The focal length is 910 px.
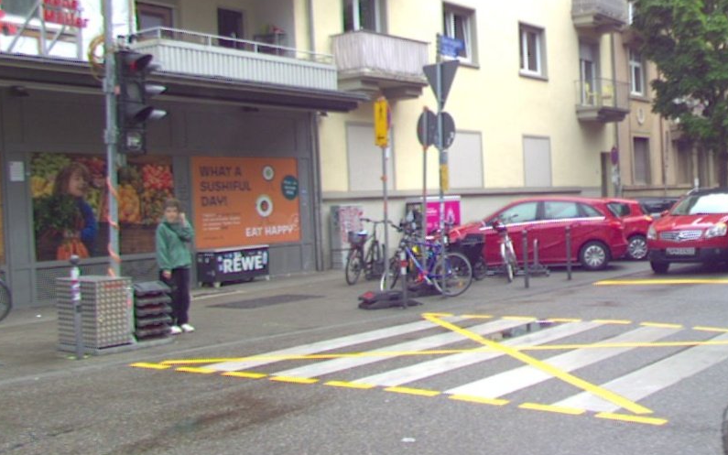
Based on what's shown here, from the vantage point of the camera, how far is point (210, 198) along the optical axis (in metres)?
18.6

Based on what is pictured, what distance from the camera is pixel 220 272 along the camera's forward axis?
17931 millimetres

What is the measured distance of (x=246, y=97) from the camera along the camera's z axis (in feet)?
56.1

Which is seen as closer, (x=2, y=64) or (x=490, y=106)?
(x=2, y=64)

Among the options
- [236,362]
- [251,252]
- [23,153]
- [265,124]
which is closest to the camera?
[236,362]

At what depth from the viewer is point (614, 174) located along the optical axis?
107ft

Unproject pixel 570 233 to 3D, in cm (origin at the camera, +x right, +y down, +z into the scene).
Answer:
(428, 13, 1852)

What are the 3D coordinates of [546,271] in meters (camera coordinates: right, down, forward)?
(3.55, 0.85, 17.48)

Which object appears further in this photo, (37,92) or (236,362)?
(37,92)

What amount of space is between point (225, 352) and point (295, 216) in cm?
972

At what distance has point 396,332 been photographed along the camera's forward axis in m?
11.2

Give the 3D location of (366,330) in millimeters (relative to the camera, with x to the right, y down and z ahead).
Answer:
(70, 1240, 11451)

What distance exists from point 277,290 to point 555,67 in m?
15.3

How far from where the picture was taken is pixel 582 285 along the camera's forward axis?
16452 mm

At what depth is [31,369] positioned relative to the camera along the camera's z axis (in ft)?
32.6

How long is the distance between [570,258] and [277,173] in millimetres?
6414

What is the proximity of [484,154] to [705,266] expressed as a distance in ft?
35.2

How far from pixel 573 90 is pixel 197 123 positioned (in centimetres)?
1571

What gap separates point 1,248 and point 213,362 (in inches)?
284

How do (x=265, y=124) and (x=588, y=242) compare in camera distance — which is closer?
(x=588, y=242)

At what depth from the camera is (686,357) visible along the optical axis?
8.36 m

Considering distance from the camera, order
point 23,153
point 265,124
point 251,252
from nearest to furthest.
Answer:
point 23,153, point 251,252, point 265,124

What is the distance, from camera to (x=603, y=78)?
31.9m
